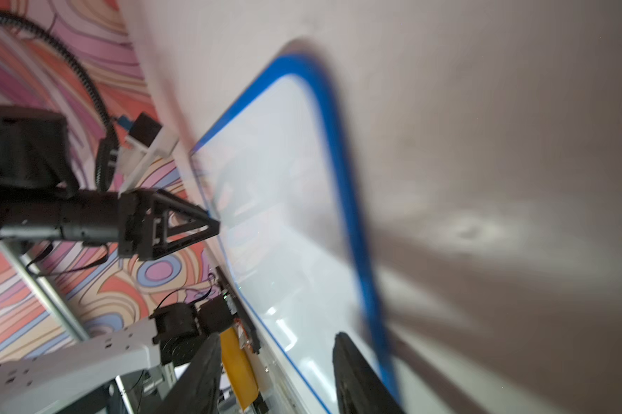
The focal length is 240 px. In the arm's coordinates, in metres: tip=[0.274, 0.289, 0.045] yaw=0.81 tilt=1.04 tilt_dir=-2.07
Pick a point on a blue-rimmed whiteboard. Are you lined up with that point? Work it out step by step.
Blue-rimmed whiteboard: pixel (269, 160)
Where the gripper would land if lowered vertically: (349, 301)
Gap right in the picture ~ -0.060 m
Gap up in the picture ~ 0.042 m
Picture right, in the arm's axes = (cos(yaw), sin(yaw)) = (cos(0.81), sin(0.81)) = (0.689, 0.724)
Picture up, in the arm's axes = (-sin(yaw), cos(yaw)) = (-0.724, 0.689)
Move = gap right * picture right + gap up * picture up = -0.060 * (0.689, 0.724) + 0.042 * (-0.724, 0.689) = (-0.072, -0.015) m
Goal = tip + move = (0.274, 0.289) + (-0.072, -0.015) = (0.202, 0.274) m
Distance to move = sqrt((-0.072)**2 + (-0.015)**2) = 0.074 m
Lined up (within 0.02 m)? 0.074 >= 0.02, so no
